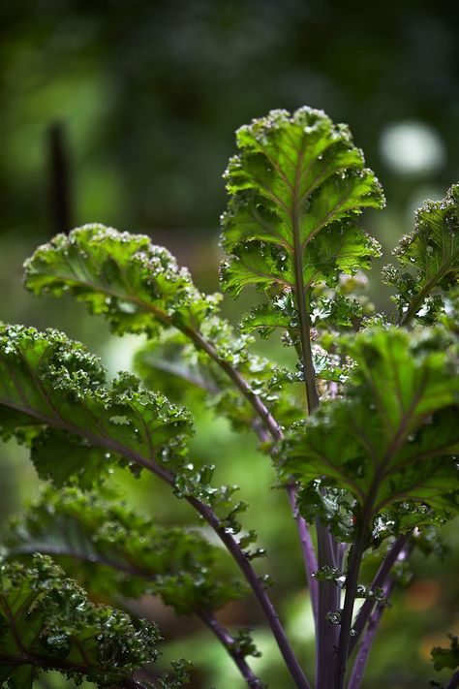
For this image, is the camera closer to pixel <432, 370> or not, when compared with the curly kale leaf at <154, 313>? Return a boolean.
True
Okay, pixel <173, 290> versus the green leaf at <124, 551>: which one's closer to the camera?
Pixel <173, 290>.
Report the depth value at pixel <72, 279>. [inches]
29.3 in.
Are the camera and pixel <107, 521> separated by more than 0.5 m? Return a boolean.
True
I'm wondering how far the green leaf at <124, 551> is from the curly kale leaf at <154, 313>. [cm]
21.8 cm.
